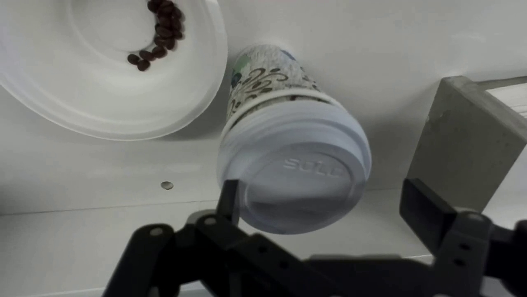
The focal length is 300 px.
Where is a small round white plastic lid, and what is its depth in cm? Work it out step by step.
Position in the image: (295, 154)
Edges: (218, 167), (370, 167)
Size in the image = 370 - 218 = 152 px
Physical size ≈ 8.1 cm
Depth = focal length × physical size / size in the image = 300 × 8.1 / 152 = 16.0 cm
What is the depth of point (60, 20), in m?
0.222
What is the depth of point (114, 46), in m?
0.244
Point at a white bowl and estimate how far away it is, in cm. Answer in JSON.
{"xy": [68, 39], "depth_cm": 23.1}
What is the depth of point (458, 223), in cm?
11.1
